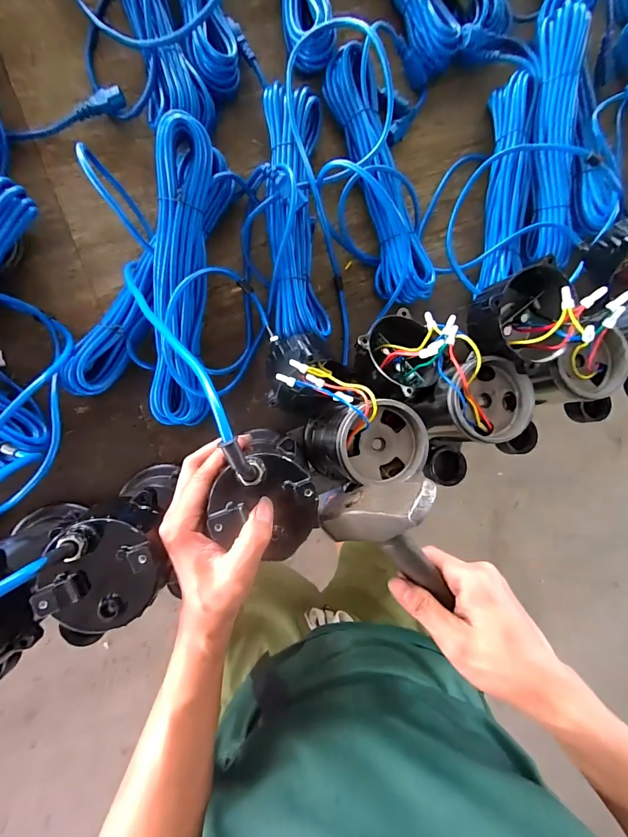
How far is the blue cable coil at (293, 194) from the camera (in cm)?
49.6
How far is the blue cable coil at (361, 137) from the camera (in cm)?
52.6
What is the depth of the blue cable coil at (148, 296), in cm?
45.7
